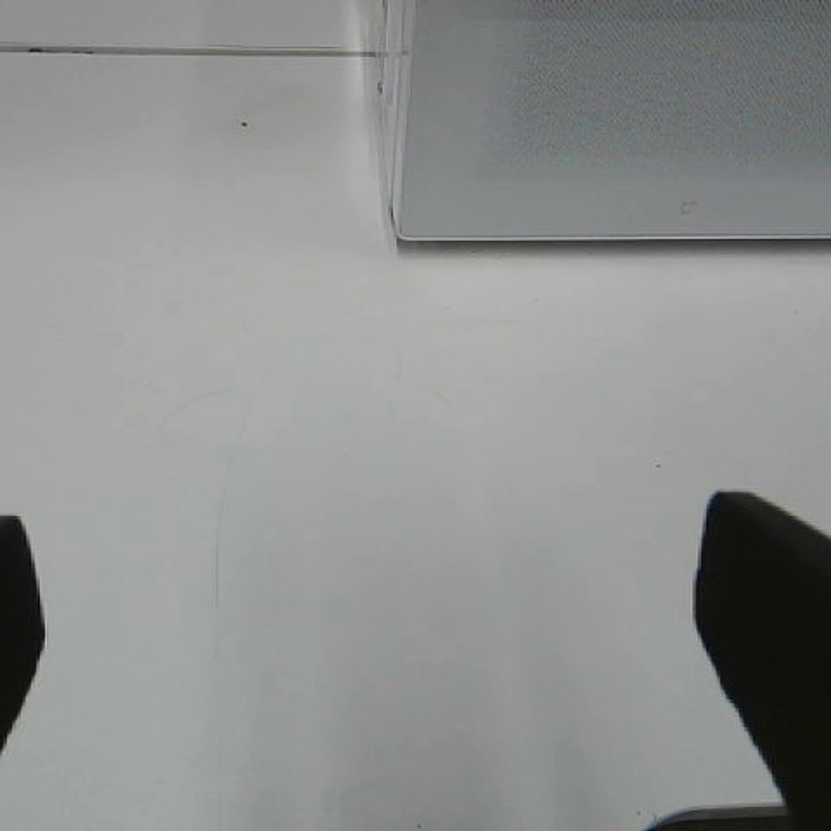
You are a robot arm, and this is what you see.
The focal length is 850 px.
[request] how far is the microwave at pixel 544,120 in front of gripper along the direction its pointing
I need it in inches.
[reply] 15.2 in along the approach axis.
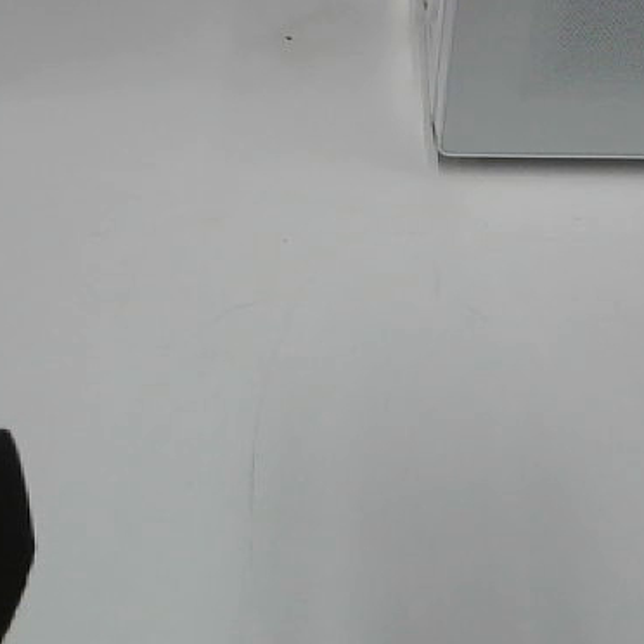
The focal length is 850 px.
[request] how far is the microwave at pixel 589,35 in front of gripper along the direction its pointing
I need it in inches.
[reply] 14.8 in along the approach axis.
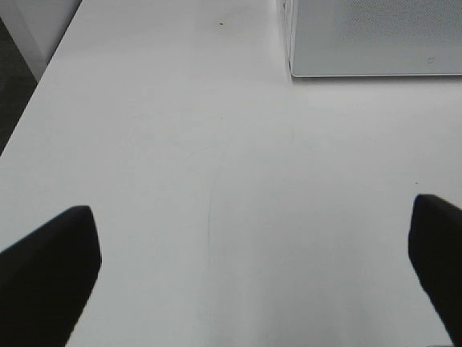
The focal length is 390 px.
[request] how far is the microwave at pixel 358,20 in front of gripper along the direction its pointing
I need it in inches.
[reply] 15.0 in along the approach axis.
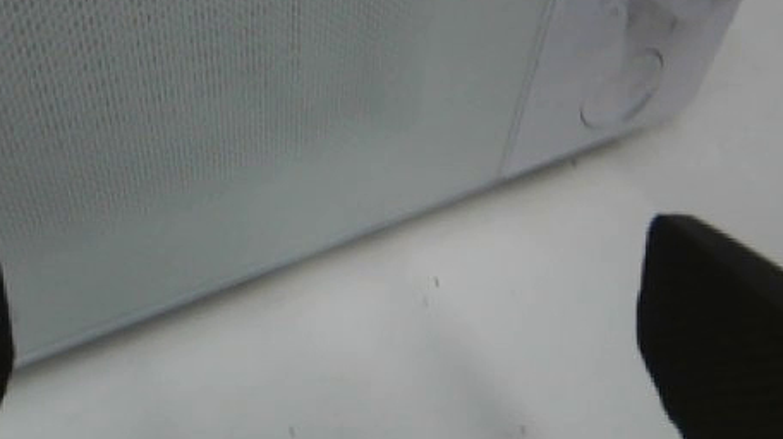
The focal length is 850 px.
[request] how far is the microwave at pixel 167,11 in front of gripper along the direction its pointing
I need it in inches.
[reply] 3.6 in along the approach axis.
